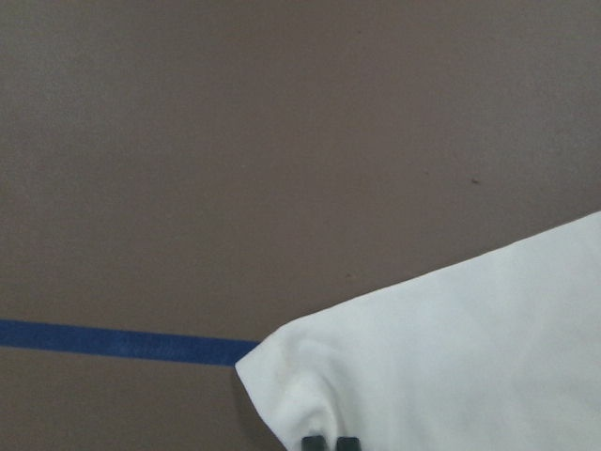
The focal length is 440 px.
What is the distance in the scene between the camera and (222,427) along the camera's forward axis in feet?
0.517

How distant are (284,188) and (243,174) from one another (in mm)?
19

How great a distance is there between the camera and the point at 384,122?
0.199 metres

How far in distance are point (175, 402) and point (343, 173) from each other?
0.113 meters

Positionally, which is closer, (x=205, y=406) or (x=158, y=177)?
(x=205, y=406)

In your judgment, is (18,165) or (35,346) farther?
(18,165)

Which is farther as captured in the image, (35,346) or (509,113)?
(509,113)

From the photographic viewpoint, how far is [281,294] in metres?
0.174

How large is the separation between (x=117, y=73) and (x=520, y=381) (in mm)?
218

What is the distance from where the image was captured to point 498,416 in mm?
158

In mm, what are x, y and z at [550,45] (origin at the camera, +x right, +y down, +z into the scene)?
(123, -90, 214)

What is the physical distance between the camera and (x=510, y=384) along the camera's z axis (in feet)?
0.532

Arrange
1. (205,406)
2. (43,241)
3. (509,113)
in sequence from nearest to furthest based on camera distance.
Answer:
(205,406) → (43,241) → (509,113)

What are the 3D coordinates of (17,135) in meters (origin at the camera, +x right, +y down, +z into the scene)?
(-0.128, -0.042, 0.196)

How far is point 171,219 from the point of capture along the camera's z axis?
0.184 m

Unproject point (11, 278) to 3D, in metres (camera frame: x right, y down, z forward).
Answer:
(-0.116, 0.020, 0.175)

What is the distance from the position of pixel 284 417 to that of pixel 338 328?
0.123ft

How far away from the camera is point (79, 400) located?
16.0 centimetres

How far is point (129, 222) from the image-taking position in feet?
0.601

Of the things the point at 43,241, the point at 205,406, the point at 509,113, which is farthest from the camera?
the point at 509,113

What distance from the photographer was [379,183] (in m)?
0.189

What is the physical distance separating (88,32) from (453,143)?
183 mm

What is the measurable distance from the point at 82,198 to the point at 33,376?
7.2 cm
